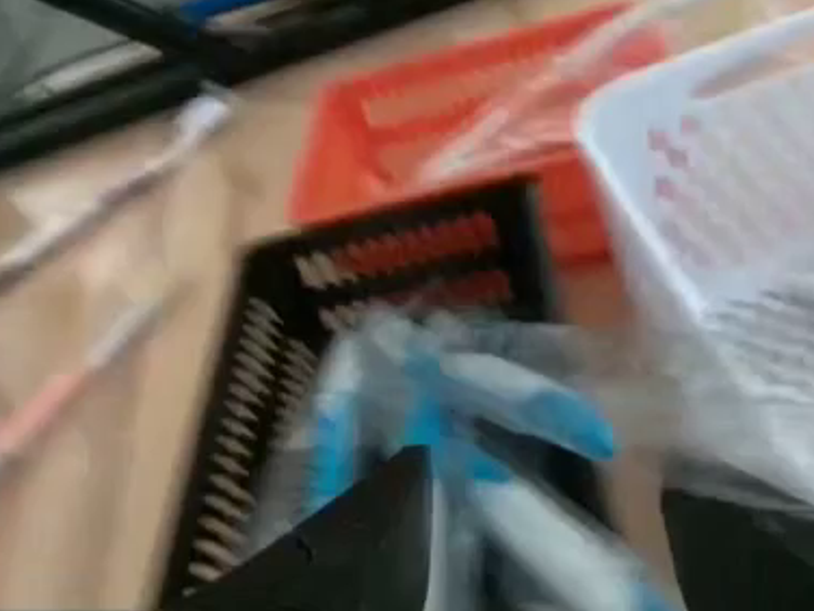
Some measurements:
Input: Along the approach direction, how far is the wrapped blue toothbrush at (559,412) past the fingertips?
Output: ~0.048 meters
